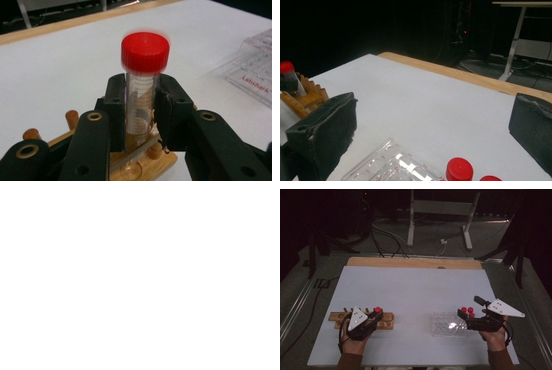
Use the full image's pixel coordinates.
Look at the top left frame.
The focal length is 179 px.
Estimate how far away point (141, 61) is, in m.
0.064
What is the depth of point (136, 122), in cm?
8.9
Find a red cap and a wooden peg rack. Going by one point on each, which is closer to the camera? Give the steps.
Red cap: pixel (145, 52), depth ~ 6.2 cm
Wooden peg rack: pixel (155, 158), depth ~ 17.0 cm
Compare the depths: 6.2 < 17.0
Closer: red cap
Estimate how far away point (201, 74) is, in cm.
29.7
